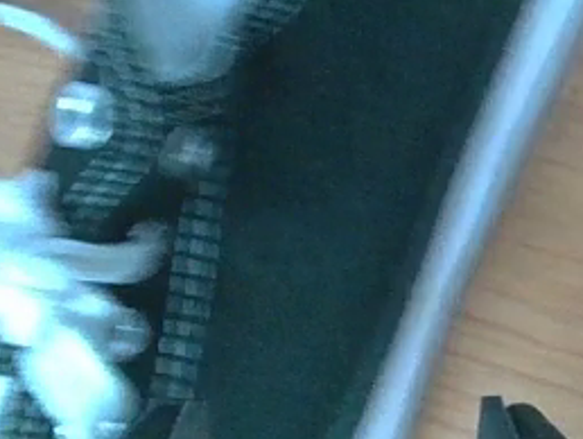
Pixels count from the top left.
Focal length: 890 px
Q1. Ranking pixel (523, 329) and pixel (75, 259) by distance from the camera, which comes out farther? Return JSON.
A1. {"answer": "pixel (523, 329)"}

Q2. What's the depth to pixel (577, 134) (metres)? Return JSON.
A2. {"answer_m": 0.155}

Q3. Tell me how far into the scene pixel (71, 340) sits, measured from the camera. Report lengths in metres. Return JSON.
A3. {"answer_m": 0.139}

